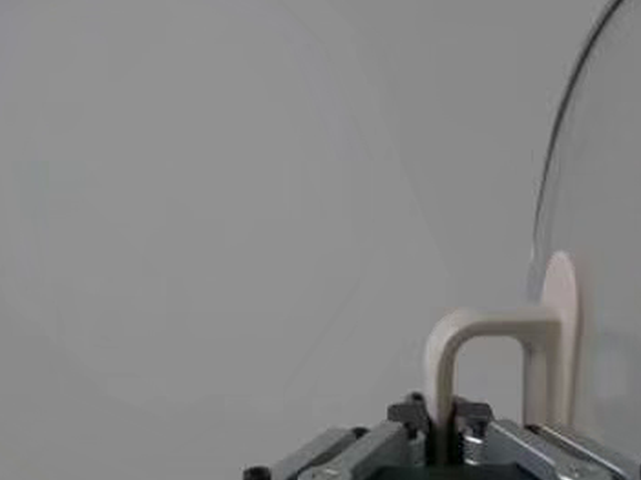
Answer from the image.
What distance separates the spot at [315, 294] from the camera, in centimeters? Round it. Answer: 66 cm.
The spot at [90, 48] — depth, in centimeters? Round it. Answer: 68 cm.
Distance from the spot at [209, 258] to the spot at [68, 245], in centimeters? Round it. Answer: 17 cm.
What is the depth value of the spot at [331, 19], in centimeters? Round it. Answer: 59 cm.
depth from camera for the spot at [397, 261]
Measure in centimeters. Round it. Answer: 62 cm.
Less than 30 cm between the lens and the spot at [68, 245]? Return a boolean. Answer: False
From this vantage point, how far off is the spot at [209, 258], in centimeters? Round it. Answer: 69 cm.
